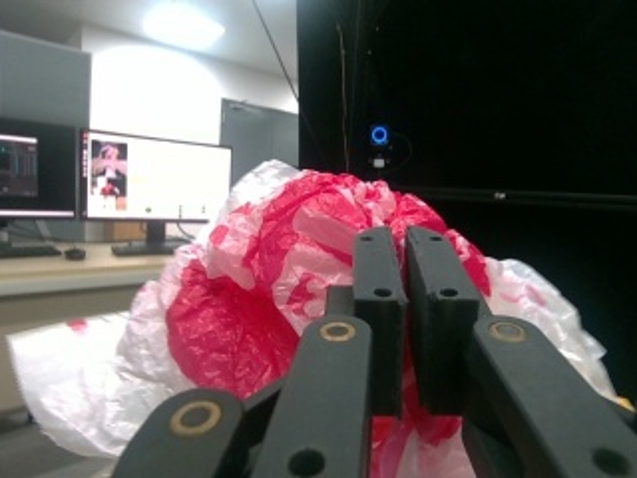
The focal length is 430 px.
Prompt: Looking at this photo, what's the depth of the bag at column 259, row 289 (feet)? Leave out the unit.
Response: 0.5

Prompt: distance from camera to pixel column 28, row 22 (feet)? Leave out the unit.
Response: 11.4

Prompt: How far back from the lens is pixel column 556, row 88 (feet)? Leave out the unit.
Response: 3.7

Prompt: Between pixel column 130, row 287 and pixel column 204, row 100, which is nearer the lens?
Response: pixel column 130, row 287

